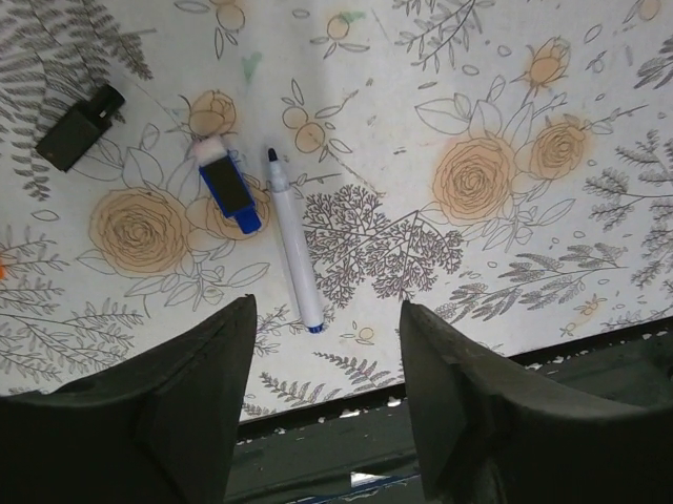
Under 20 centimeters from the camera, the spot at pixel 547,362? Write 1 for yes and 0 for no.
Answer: 0
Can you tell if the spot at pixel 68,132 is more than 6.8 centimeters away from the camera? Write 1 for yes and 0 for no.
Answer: 1
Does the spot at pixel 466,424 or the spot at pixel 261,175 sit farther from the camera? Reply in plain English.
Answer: the spot at pixel 261,175
